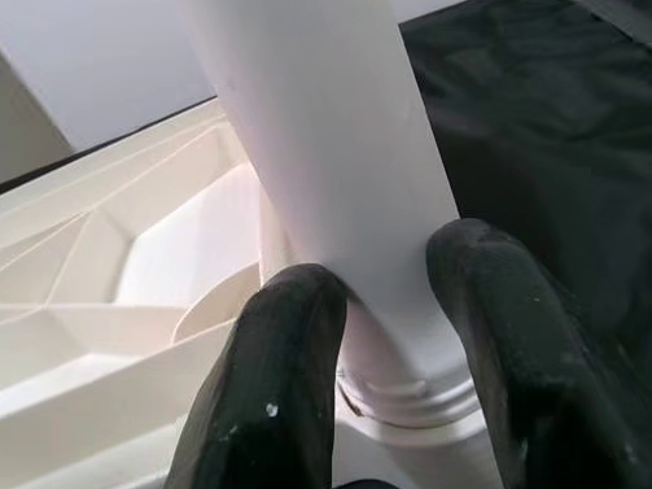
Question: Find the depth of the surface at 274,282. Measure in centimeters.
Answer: About 8.7 cm.

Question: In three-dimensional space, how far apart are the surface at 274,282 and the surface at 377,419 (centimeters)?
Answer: approx 5.4 cm

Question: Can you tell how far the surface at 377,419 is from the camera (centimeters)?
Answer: Roughly 12.2 cm from the viewpoint.

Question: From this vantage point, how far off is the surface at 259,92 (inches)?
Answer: Its depth is about 3.4 in.

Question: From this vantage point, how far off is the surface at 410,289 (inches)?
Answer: I'd estimate 4.1 in.

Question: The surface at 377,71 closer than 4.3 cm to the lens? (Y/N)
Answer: N

